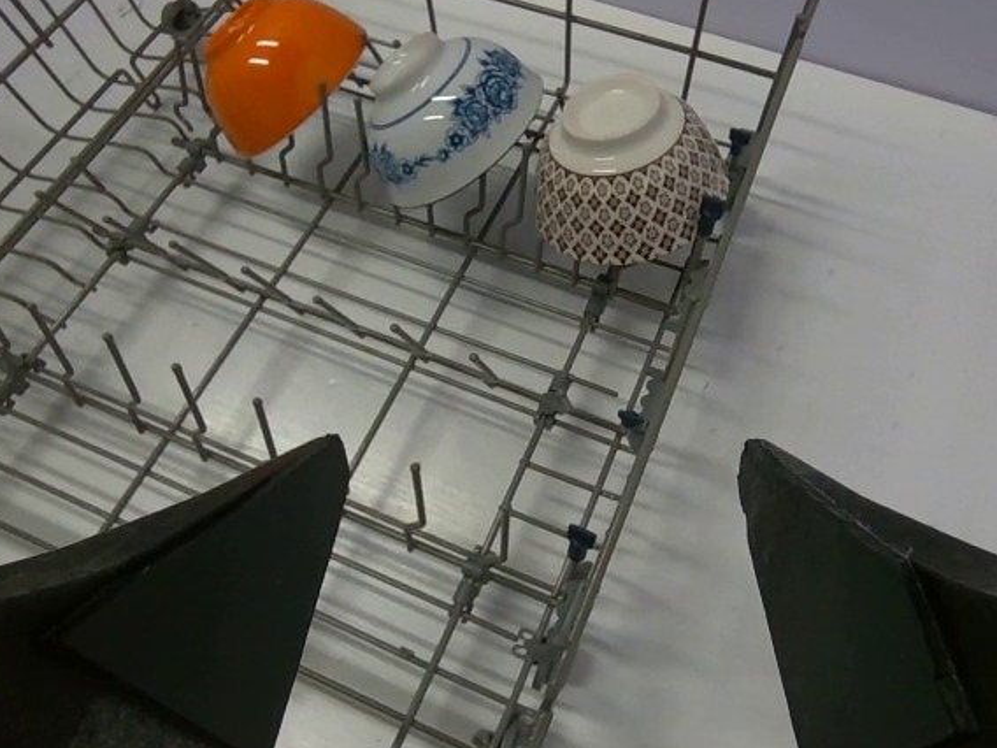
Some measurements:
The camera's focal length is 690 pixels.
The glossy orange bowl near x=281, y=46 measures 0.099 m across.
distance from the dish rack near x=204, y=308 to the glossy orange bowl near x=281, y=46 is roughly 0.176 m
The distance from the camera to the dish rack near x=204, y=308 is 0.458 m.
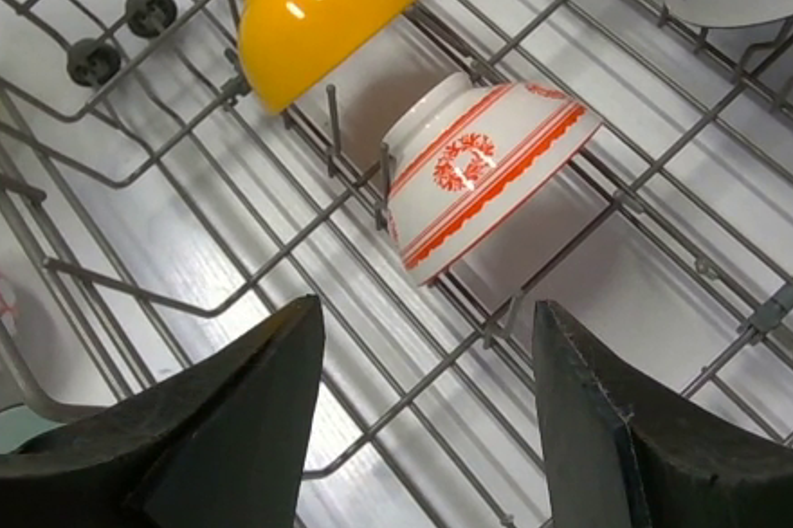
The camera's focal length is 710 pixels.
The red-and-white bowl near x=476, y=150 measures 0.088 m across.
The distance from the camera to the red-and-white bowl near x=476, y=150 is 0.280 m.
